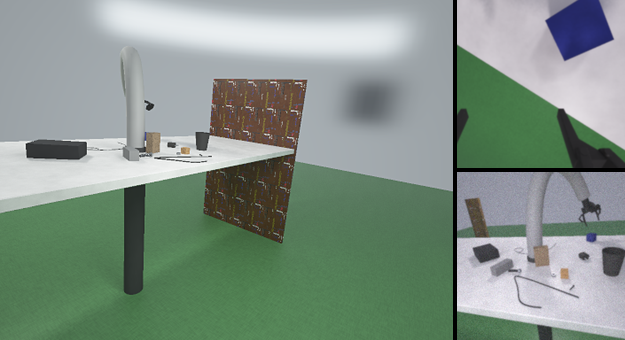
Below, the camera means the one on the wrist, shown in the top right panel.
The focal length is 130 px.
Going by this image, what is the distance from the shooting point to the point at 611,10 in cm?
14.8

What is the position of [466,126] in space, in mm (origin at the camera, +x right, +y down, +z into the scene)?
(-838, 470, 1334)

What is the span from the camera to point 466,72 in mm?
1045

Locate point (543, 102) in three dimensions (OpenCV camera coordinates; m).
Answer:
(0.011, 0.142, 1.029)

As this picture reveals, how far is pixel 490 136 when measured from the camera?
1.32 meters

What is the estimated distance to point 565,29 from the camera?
0.399ft

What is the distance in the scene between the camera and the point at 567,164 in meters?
1.25

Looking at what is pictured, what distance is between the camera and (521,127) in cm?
118.4

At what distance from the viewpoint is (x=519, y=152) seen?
4.350 ft

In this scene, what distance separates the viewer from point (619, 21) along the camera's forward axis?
0.15 meters

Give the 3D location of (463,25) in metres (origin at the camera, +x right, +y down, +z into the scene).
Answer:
(-0.121, -0.091, 0.179)

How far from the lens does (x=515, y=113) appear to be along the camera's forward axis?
1131mm
